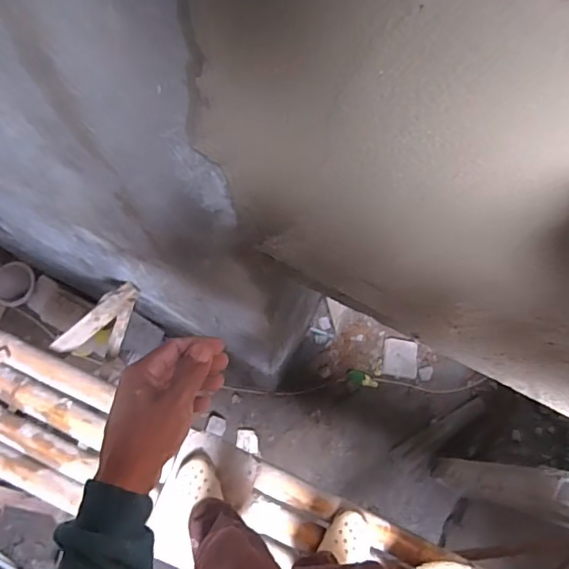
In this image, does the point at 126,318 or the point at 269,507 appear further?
the point at 126,318

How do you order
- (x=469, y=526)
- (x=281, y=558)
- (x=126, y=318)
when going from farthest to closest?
(x=469, y=526)
(x=126, y=318)
(x=281, y=558)

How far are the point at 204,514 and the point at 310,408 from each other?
156.2 centimetres

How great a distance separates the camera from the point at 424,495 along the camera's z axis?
2.475m

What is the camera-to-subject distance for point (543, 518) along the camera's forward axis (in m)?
2.067

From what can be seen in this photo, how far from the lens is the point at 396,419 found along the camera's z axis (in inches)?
104.48

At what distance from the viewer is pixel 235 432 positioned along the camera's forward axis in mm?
2522

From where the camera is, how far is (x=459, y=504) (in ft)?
7.766

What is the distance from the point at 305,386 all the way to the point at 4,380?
1.636 m

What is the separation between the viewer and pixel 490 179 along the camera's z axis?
323 mm

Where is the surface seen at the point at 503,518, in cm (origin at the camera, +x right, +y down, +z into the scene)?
(97.5, 104.3, 220.8)

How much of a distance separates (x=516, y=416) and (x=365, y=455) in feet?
2.568

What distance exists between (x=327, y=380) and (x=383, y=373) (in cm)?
30.4

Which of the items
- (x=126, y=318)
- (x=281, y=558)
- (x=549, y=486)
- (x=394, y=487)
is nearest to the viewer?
(x=281, y=558)

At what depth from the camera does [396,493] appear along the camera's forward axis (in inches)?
100.28

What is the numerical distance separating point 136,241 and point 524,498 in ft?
6.720

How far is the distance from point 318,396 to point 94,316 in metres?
1.536

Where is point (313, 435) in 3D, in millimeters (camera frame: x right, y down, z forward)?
(154, 800, 2633)

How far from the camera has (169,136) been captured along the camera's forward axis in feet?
1.593

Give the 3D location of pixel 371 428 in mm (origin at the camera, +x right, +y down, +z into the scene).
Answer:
(469, 775, 2664)

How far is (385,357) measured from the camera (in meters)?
2.669

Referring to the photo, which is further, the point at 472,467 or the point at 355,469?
the point at 355,469

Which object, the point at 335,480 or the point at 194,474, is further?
the point at 335,480
